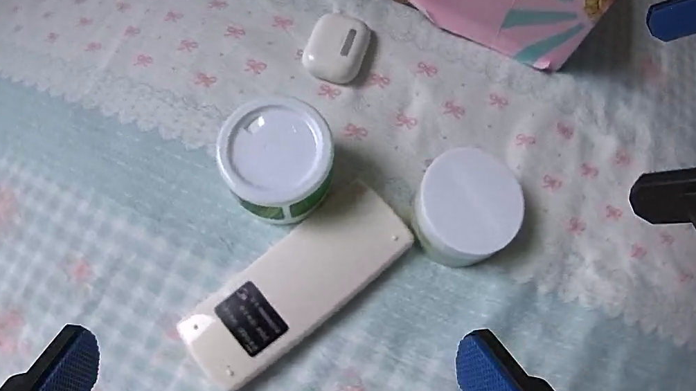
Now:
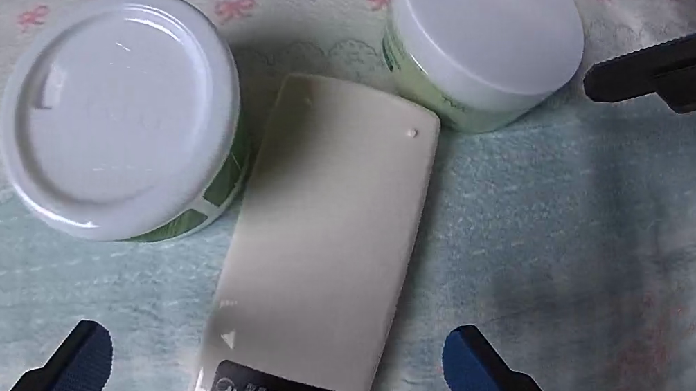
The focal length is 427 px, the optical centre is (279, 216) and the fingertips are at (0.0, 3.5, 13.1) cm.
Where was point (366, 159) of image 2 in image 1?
[367, 237]
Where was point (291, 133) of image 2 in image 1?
[342, 205]
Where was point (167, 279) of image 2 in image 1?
[246, 235]
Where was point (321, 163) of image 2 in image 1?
[345, 226]
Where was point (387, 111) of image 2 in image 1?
[389, 222]
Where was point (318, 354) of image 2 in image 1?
[291, 302]
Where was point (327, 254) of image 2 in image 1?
[322, 266]
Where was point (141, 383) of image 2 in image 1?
[201, 274]
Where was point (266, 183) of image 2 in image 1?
[316, 220]
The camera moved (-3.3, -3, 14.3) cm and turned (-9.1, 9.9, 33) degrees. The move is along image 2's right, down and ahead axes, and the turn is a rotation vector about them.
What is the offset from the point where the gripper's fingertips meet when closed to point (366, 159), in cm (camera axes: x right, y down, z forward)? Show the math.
Match in image 1: (367, 237)
Lens distortion: small
Corrected for the turn = (367, 237) rotated by (9.1, -9.9, -33) degrees = (275, 142)
Parallax in x = 275 - 366 = -91 px
Pixels from centre = 275 - 279 = -4 px
Depth = (focal length * move right - pixels from centre * move ahead) / parallax = (427 * (-3.3) - (-4) * 14.3) / (-91) = (-1409.1 - (-57.2)) / (-91) = -1351.9 / (-91) = 14.9 cm
Right of the camera = (x - centre x) * depth / focal length = (366 - 279) * 14.9 / 427 = 3.0 cm
Down from the camera = (y - centre y) * depth / focal length = (159 - 216) * 14.9 / 427 = -2.0 cm
Offset = (right, down, depth) - fingertips = (3.0, -2.0, 14.9) - (0.0, 3.5, 13.1) = (3.0, -5.5, 1.8) cm
Between the fingers? no
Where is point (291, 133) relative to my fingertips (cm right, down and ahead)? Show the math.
Match in image 1: (342, 205)
Lens distortion: small
Corrected for the turn = (342, 205) rotated by (9.1, -9.9, -33) degrees = (237, 128)
Parallax in x = 237 - 291 = -54 px
Pixels from centre = 237 - 279 = -42 px
Depth = (focal length * move right - pixels from centre * move ahead) / parallax = (427 * (-3.3) - (-42) * 14.3) / (-54) = (-1409.1 - (-600.6)) / (-54) = -808.5 / (-54) = 15.0 cm
Right of the camera = (x - centre x) * depth / focal length = (291 - 279) * 15.0 / 427 = 0.4 cm
Down from the camera = (y - centre y) * depth / focal length = (133 - 216) * 15.0 / 427 = -2.9 cm
Offset = (right, down, depth) - fingertips = (0.4, -2.9, 15.0) - (0.0, 3.5, 13.1) = (0.4, -6.4, 1.9) cm
Between the fingers? no
